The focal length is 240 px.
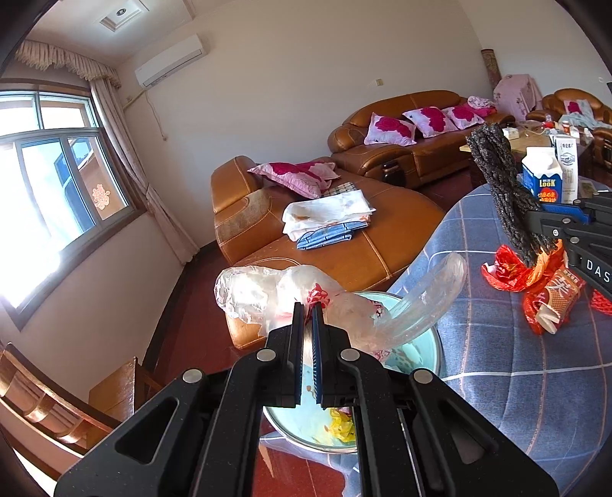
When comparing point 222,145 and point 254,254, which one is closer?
point 254,254

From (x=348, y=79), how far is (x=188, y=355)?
121.39 inches

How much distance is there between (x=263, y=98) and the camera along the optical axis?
2123mm

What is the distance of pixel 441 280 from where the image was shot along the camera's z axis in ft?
0.37

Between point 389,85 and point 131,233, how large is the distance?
10.625ft

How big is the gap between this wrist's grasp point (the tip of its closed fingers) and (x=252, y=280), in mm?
42

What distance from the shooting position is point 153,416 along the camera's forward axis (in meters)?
0.04

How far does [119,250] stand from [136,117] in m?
1.64

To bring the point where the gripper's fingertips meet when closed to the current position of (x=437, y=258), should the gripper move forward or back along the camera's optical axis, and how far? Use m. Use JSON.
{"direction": "forward", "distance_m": 0.171}

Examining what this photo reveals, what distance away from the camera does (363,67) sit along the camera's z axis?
83.57 inches

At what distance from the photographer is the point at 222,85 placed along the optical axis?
196.1 centimetres

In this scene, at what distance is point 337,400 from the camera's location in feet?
0.21

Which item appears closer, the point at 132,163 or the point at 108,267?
the point at 108,267

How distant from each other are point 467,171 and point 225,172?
6.981ft

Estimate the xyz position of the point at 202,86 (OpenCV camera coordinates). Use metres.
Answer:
(-1.126, -1.774, 1.910)

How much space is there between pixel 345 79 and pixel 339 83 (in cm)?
9.1

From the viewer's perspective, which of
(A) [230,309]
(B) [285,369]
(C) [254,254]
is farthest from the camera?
(C) [254,254]

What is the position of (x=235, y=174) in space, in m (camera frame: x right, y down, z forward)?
(-0.447, -0.485, 1.387)

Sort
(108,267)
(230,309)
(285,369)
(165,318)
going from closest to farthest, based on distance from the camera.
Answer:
(285,369) < (230,309) < (108,267) < (165,318)

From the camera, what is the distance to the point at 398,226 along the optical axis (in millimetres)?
859

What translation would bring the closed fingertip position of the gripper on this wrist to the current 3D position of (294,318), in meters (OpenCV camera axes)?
(-0.005, -0.004, -0.024)

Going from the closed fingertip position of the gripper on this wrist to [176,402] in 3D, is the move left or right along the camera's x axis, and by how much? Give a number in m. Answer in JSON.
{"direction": "left", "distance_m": 0.039}

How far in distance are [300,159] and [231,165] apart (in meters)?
1.18

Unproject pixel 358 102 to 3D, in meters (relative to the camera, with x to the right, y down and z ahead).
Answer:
(0.611, -1.735, 2.311)

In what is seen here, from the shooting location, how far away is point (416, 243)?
80.0 cm

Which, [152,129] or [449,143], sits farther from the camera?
[152,129]

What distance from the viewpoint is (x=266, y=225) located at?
1.15m
